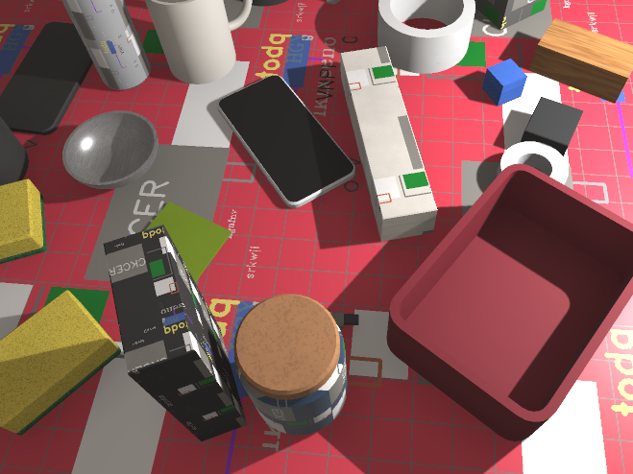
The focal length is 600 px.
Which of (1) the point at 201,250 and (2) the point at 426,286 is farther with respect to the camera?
(1) the point at 201,250

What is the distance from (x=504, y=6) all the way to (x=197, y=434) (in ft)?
1.713

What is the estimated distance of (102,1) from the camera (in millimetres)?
551

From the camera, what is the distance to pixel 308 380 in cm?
36.3

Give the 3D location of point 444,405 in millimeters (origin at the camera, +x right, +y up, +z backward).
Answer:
(98, -129, -453)

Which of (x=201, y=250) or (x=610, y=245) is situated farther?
(x=201, y=250)

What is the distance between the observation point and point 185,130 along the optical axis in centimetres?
61.0

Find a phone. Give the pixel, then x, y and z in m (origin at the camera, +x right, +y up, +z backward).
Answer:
(286, 141), at (-0.029, 0.093, -0.584)

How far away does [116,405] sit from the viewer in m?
0.470

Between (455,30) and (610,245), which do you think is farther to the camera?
(455,30)

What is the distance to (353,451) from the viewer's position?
440 millimetres

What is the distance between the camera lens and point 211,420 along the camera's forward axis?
418 mm

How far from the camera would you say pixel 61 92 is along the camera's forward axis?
25.07 inches

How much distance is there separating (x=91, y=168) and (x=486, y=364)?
1.338 feet

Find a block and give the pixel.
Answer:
(552, 125)

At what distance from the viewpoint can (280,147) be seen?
1.905 feet

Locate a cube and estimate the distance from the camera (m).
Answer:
(504,82), 0.579 m

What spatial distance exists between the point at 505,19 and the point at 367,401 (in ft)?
1.451

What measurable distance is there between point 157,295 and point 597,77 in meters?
0.482

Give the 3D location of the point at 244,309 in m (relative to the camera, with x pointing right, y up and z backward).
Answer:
(-0.061, -0.061, -0.505)
